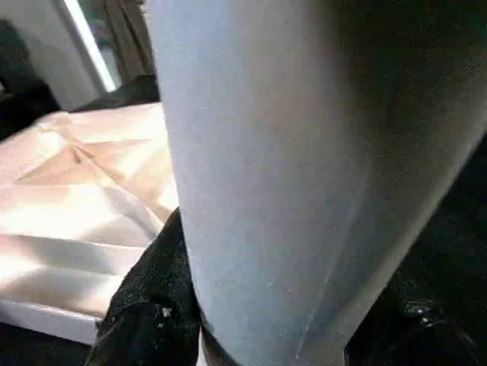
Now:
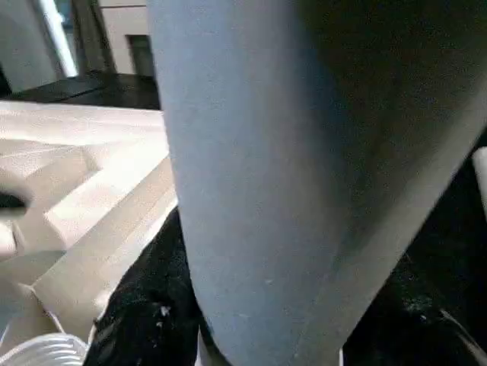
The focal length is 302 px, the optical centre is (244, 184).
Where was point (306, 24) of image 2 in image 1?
out of view
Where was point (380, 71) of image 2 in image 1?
out of view
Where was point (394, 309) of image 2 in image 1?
on the gripper
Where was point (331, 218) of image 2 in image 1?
out of view
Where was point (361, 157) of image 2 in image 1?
out of view
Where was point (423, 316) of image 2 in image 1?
on the gripper
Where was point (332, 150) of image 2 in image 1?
out of view
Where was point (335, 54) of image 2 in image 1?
out of view
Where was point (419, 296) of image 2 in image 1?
on the gripper
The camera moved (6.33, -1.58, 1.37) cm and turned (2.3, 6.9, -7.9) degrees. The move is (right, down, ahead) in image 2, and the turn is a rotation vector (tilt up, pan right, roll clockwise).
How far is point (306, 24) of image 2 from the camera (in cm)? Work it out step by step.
Match in image 1: out of view, so can't triangulate
Depth by eye: about 3.6 cm
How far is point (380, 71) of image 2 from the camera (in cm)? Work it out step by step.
Match in image 1: out of view, so can't triangulate
Depth by eye: about 3.8 cm
